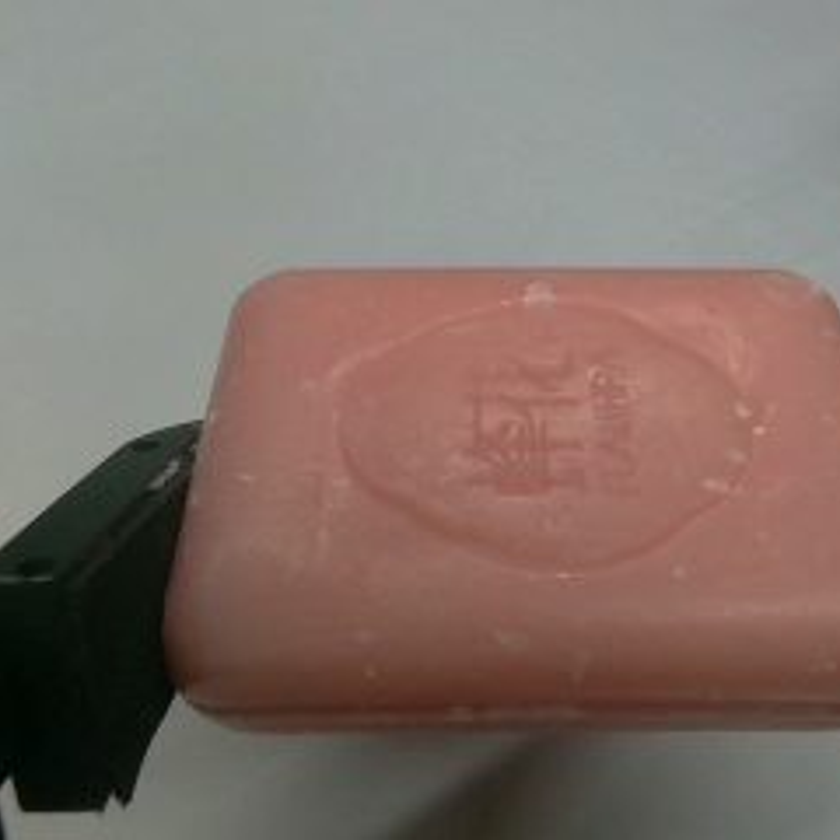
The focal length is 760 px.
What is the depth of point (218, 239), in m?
0.195
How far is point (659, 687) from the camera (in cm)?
6.5
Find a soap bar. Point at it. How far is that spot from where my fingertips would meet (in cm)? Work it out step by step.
Where the fingertips would meet: at (523, 471), depth ~ 11.4 cm
Soap bar: at (547, 519), depth ~ 6.8 cm
Ahead = object depth - fingertip depth = 6.8 - 11.4 = -4.6 cm
Right of the fingertips ~ -0.2 cm
Down from the fingertips ~ 0.1 cm
Distance = sqrt(ahead**2 + right**2 + down**2) = sqrt((-4.6)**2 + (-0.2)**2 + 0.1**2) = 4.6 cm
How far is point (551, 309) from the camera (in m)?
0.079
